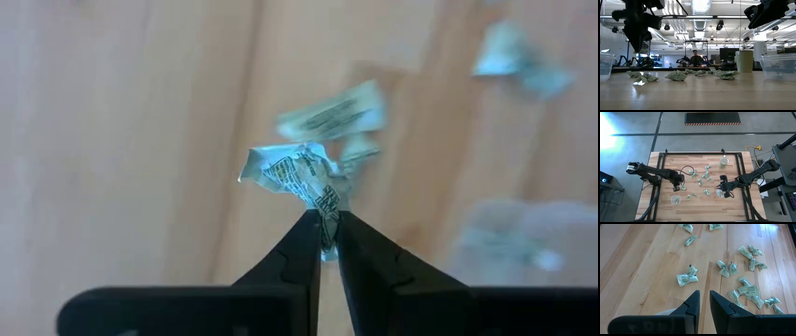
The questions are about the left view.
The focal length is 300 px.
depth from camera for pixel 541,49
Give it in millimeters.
I'd estimate 180 millimeters.

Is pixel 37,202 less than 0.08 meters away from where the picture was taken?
Nope.

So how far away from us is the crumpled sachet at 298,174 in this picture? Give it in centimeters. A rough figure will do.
I'd say 11 centimeters.

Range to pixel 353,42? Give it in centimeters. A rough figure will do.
Its depth is about 17 centimeters.

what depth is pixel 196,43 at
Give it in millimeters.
164 millimeters from the camera.

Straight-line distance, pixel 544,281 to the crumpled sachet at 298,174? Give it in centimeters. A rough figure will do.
It's about 21 centimeters.

